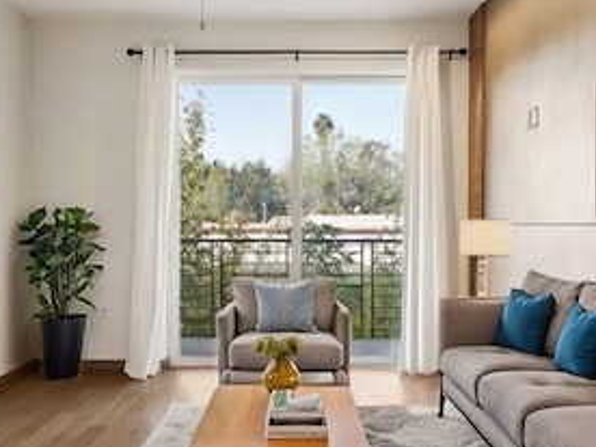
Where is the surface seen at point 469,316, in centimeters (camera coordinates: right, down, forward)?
(105, 57, 432)

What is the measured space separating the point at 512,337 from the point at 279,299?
1623mm

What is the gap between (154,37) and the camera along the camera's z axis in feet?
19.9

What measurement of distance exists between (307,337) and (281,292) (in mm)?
451

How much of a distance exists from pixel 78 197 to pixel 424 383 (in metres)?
3.28

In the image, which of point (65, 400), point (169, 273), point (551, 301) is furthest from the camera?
point (169, 273)

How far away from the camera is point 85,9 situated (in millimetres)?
5753

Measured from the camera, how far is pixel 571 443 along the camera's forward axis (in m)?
2.41

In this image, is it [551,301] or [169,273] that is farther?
[169,273]

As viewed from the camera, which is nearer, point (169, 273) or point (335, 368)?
point (335, 368)

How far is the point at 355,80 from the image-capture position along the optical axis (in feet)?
20.2

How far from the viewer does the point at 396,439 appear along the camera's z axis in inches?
157

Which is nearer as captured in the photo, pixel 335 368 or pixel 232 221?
pixel 335 368

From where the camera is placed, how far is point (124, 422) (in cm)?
441

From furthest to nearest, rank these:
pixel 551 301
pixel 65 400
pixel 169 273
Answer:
pixel 169 273 > pixel 65 400 > pixel 551 301

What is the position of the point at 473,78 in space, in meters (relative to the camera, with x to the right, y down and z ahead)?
(1.49, -1.22, 6.00)

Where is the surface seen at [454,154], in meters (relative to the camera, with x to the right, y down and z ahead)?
(1.35, -0.59, 6.10)

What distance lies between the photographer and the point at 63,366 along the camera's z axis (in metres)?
5.61

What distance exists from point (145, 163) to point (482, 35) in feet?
9.73

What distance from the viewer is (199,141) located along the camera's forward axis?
614 centimetres

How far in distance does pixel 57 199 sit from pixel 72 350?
1.32 meters

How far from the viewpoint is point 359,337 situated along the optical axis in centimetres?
624

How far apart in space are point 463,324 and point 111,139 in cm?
342
